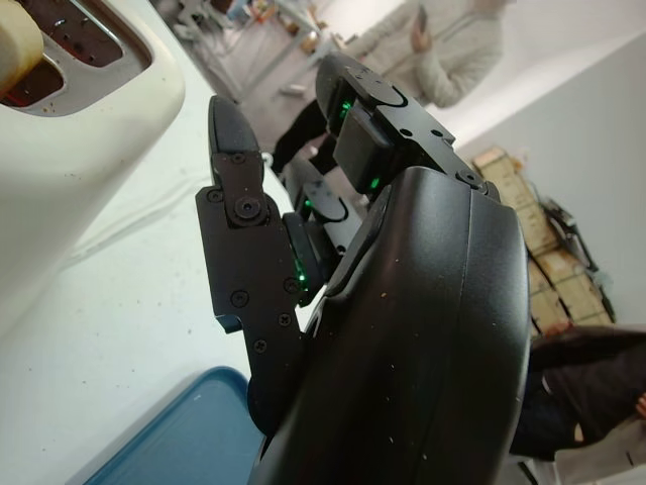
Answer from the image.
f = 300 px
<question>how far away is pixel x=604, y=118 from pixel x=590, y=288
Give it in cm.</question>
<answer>approx. 127.0 centimetres</answer>
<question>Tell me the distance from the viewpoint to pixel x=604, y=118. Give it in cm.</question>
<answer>approx. 220.3 centimetres</answer>
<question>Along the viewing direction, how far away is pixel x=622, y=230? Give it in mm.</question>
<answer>approx. 2234 millimetres</answer>
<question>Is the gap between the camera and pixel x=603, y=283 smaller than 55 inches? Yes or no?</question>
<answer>no</answer>
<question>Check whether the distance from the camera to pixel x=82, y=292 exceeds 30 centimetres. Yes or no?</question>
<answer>no</answer>
